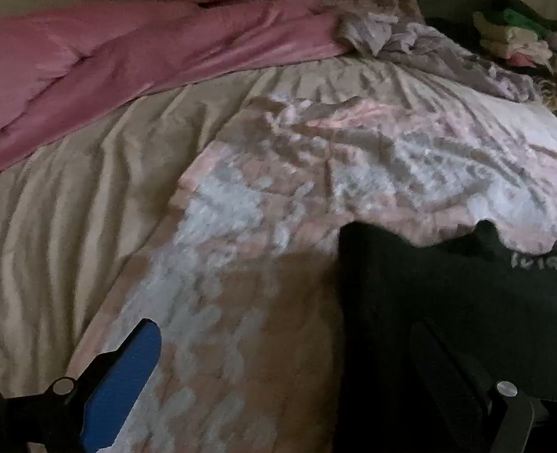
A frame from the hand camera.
Operator: From this vantage point, how far off is the blanket seen at <234, 244>? In inches, please. Format: JSON
Robot: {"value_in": 9.9}
Operator: How far from the camera would you say the spot at pixel <116, 69> is? In inches, please. Format: JSON
Robot: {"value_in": 19.6}
Operator: Please compute the straight-line distance between the spot at pixel <343, 212> and the blanket seen at <234, 244>. In inches, please. Format: JSON
Robot: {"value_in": 4.3}
Operator: Tell me the distance from the viewpoint to the spot at pixel <393, 21>. In inches, please. Format: JSON
Robot: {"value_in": 30.1}
Operator: Find the distance between the spot at pixel <317, 224> and the camera. In inches, please. Format: JSON
Robot: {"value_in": 10.8}
Operator: Estimate depth: the spot at pixel <343, 212>. In inches, please. Format: JSON
Robot: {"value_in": 11.4}
Operator: Guess how far the spot at pixel <426, 306> is from the lens. In inches, please. Format: JSON
Robot: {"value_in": 7.3}
